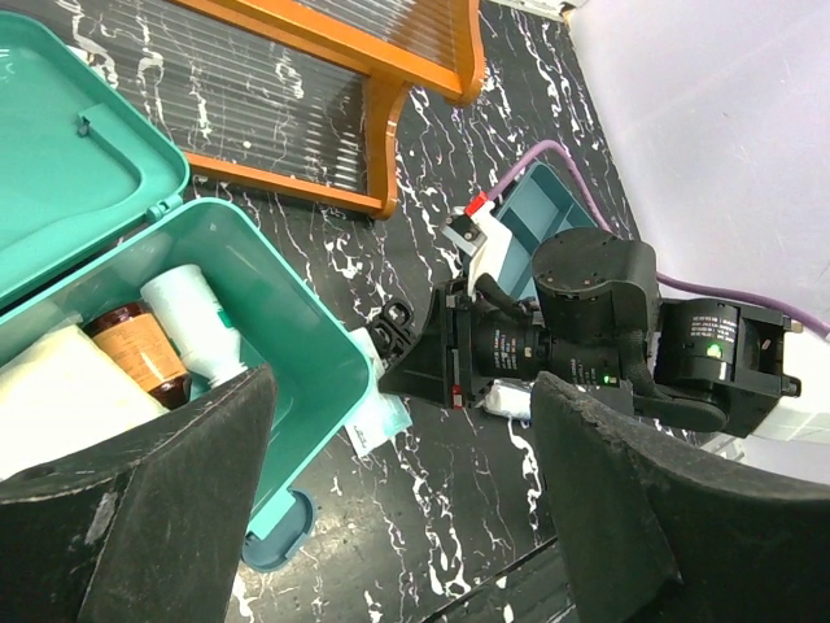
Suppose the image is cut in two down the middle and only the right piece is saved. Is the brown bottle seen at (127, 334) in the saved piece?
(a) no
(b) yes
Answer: (a) no
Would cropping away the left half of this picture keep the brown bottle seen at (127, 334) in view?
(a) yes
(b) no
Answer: (b) no
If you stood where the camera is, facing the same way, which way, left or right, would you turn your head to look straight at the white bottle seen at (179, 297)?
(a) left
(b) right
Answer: (a) left
